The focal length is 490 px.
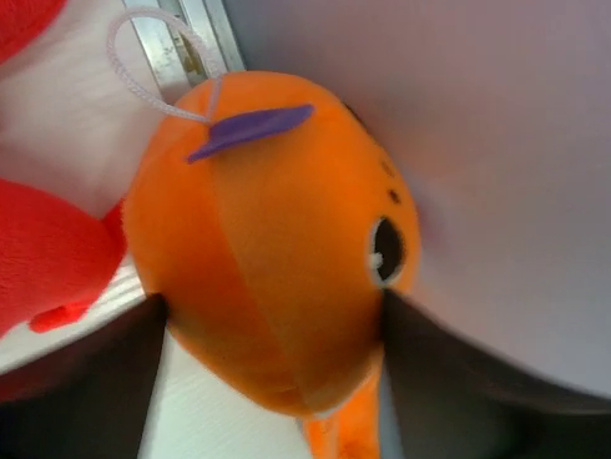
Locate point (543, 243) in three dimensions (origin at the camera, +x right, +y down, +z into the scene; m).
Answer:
(0.065, 0.004, 0.136)

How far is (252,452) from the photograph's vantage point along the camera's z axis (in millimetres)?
262

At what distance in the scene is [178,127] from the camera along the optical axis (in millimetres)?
129

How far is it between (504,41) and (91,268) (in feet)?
0.50

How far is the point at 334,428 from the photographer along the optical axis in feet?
0.74

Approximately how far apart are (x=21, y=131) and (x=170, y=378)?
124 mm

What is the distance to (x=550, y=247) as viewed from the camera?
0.443ft

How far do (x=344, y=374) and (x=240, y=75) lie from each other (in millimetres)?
87

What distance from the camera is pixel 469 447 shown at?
0.235 ft

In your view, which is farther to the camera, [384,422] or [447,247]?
[384,422]

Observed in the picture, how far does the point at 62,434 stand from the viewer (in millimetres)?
76

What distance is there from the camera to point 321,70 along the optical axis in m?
0.18

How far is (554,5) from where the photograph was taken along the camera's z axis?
10.4 cm

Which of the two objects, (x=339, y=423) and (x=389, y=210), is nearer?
(x=389, y=210)

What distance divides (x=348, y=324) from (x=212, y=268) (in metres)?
0.04

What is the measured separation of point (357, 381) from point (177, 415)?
13.7 centimetres

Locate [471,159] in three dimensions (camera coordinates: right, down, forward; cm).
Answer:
(4.8, -2.0, 14.4)

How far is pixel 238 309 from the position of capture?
0.394 feet

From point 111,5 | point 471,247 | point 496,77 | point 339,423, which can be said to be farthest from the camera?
point 339,423

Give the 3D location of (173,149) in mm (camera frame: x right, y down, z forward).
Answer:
(-33, -20, 124)

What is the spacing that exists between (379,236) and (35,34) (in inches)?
4.99

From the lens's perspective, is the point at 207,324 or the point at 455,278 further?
the point at 455,278

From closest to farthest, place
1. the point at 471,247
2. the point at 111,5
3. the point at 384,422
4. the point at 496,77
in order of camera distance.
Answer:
the point at 496,77
the point at 471,247
the point at 111,5
the point at 384,422
